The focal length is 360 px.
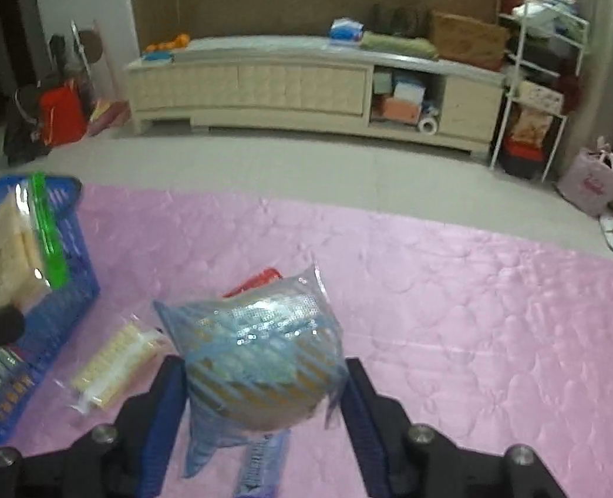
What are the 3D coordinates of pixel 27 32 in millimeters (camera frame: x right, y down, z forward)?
(-2077, -1772, 1786)

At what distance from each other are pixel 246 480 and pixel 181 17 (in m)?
1.723

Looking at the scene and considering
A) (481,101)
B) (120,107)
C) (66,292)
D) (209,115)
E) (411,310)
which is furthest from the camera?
(120,107)

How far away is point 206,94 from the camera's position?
1279 mm

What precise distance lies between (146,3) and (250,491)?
1.830m

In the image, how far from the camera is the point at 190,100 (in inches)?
51.11

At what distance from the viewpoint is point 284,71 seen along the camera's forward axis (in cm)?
119.7

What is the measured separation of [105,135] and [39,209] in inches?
62.72

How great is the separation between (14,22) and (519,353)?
3.438 metres

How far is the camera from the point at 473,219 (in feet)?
3.461

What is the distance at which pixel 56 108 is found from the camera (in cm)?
128.4

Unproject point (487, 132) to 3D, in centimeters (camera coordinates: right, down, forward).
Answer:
(72.4, -46.1, 124.2)

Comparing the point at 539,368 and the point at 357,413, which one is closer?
the point at 357,413

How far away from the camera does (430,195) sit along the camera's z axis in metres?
1.128

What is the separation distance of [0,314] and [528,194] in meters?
1.481

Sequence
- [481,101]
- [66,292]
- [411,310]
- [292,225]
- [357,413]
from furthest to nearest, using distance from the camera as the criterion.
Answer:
[481,101] > [292,225] > [411,310] > [66,292] > [357,413]

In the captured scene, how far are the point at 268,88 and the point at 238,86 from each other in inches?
4.51

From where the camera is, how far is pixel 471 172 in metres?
1.247

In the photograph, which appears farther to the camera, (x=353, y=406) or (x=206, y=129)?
(x=206, y=129)

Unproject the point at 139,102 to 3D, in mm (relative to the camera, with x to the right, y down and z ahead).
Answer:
(-681, -632, 1309)

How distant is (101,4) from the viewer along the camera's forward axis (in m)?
1.223

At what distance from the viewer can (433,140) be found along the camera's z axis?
4.282 ft

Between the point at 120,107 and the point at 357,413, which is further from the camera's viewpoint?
the point at 120,107
